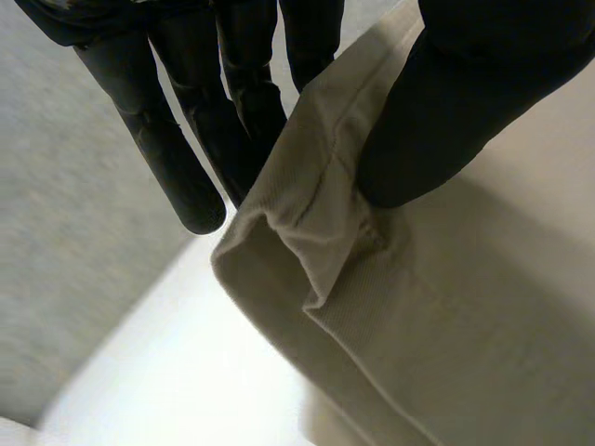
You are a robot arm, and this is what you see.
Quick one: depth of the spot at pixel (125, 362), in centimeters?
Roughly 53.4 centimeters from the viewpoint.
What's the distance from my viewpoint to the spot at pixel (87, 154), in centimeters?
Depth: 57.4 centimeters.
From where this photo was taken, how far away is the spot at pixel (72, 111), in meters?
Maybe 0.554 meters.
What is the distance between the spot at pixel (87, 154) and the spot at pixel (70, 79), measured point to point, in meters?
Best guess: 0.113 meters.
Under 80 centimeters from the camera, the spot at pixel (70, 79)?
Yes
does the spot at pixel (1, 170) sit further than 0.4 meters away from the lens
Yes
